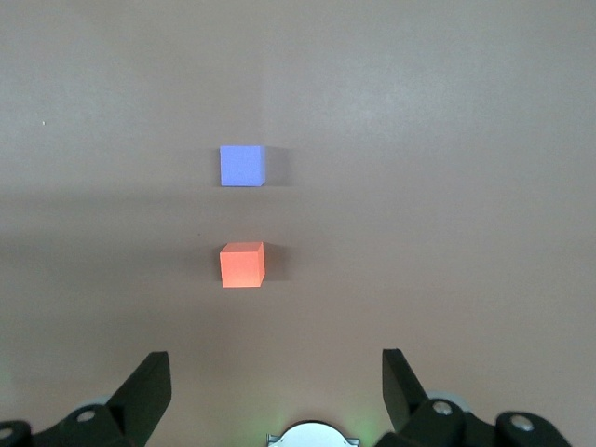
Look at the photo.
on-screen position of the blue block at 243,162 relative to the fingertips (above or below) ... Above.
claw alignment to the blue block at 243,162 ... Left: 0.07 meters and up: 0.11 meters.
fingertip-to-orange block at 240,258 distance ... 0.42 meters.
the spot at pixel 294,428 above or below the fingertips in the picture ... Below.
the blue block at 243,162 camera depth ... 0.54 meters.
